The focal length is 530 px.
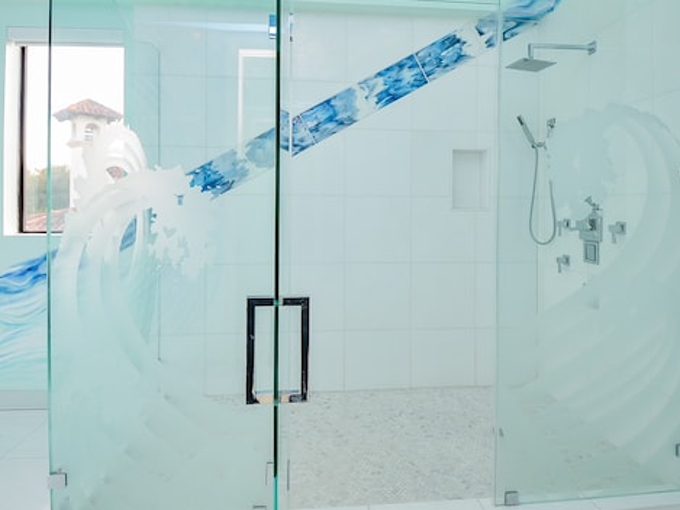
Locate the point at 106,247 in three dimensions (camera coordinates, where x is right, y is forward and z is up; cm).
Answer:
(-69, 155, 2)

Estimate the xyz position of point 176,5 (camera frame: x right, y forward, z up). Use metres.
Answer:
(-0.48, 1.53, 0.74)

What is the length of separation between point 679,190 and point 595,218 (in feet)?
0.90

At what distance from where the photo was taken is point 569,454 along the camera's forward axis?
1.88 m

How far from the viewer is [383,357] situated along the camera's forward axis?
3000mm

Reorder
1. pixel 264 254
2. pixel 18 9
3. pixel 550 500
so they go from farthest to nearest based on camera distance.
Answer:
1. pixel 18 9
2. pixel 550 500
3. pixel 264 254

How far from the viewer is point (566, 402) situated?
189 cm

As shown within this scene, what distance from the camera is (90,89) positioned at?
1.51 metres

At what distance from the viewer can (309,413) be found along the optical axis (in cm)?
270

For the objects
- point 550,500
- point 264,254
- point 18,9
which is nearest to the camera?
point 264,254

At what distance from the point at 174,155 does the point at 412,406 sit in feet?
6.14

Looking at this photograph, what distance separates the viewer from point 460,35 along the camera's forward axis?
2.90 metres

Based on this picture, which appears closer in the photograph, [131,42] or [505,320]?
[131,42]

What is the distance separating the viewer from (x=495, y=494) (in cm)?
183

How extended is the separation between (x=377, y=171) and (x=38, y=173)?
6.17ft

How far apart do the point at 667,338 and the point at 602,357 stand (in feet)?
0.76

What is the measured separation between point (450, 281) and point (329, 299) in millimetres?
685

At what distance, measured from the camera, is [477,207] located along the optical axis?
3048 mm

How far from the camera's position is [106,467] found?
63.5 inches

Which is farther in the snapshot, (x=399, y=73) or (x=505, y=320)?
(x=399, y=73)

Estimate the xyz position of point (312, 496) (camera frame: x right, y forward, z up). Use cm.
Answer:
(-10, 188, -84)

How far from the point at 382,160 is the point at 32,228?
1.97 m

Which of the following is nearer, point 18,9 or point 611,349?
point 611,349
